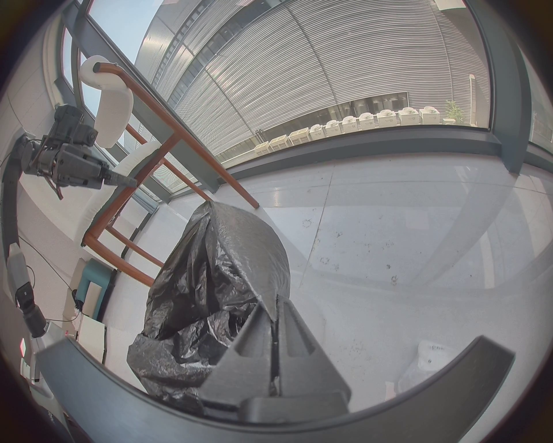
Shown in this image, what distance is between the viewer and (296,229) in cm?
44.0

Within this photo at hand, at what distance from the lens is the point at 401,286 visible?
219 millimetres

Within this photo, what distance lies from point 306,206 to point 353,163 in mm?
236

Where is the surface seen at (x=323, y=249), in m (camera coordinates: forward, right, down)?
(0.358, 0.117, 0.067)

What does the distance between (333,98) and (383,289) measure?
0.592 m

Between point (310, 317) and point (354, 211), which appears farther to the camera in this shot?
point (354, 211)

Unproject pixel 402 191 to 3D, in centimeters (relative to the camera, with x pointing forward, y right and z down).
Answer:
(31.9, 33.9, -8.2)

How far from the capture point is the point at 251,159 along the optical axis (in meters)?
0.826

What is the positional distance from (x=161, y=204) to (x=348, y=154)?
9.383 feet

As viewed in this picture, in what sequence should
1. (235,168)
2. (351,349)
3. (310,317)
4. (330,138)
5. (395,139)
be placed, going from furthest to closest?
(235,168) → (330,138) → (395,139) → (310,317) → (351,349)

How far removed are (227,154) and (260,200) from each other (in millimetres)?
478

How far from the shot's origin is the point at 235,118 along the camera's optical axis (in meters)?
0.638

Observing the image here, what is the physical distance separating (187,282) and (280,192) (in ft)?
1.601

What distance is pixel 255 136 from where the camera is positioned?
0.692 m

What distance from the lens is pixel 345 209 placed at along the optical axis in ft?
1.276

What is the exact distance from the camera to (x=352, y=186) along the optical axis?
42.1 cm

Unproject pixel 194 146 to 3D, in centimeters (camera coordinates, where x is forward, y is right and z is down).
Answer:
(39.6, -24.8, -23.2)

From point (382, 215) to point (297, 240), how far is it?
231 mm

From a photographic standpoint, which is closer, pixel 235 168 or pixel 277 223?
pixel 277 223

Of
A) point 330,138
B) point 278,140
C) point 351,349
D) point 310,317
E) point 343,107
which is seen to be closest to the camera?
point 351,349

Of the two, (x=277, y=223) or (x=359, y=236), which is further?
(x=277, y=223)

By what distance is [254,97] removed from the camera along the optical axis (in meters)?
0.513

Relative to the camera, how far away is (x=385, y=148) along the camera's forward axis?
0.399 meters
